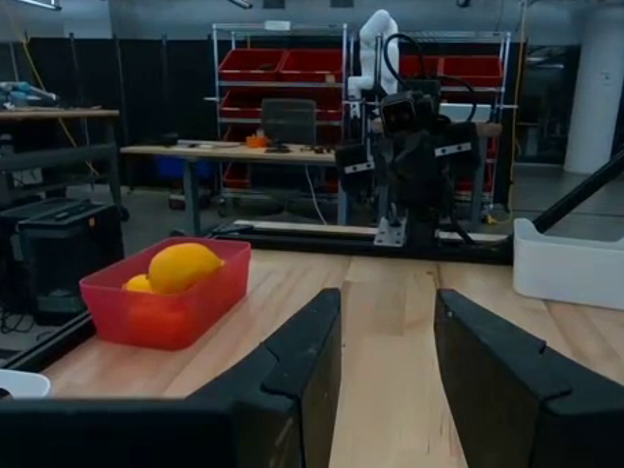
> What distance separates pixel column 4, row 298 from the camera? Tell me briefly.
The camera is separated from pixel column 4, row 298 by 242.1 centimeters.
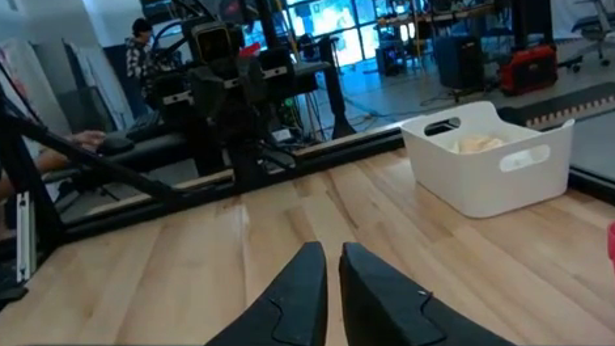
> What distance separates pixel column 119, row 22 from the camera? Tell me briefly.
The camera is separated from pixel column 119, row 22 by 423.9 centimeters.
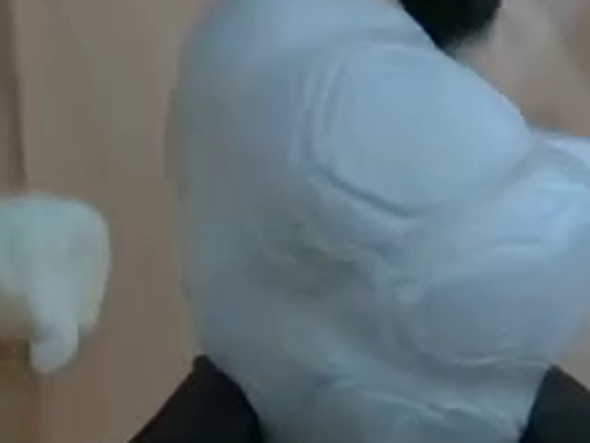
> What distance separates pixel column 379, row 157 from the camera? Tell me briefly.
The camera is separated from pixel column 379, row 157 by 7.7 centimeters.
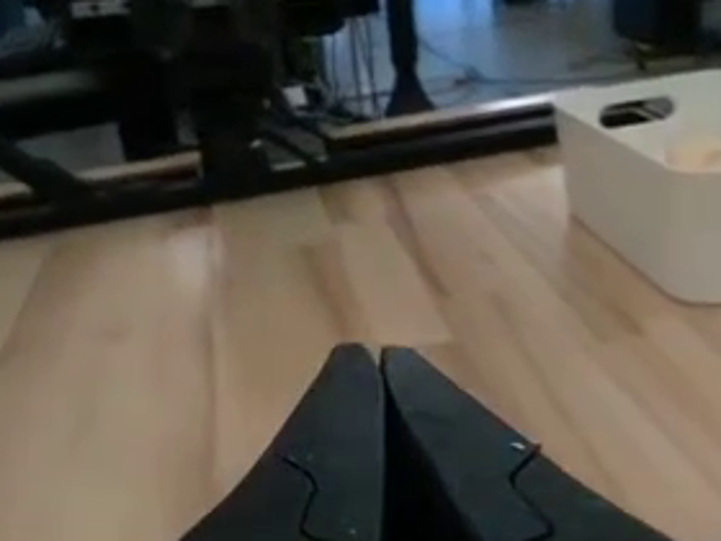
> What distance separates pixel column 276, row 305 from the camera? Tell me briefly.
The camera is separated from pixel column 276, row 305 by 53.4 centimeters.
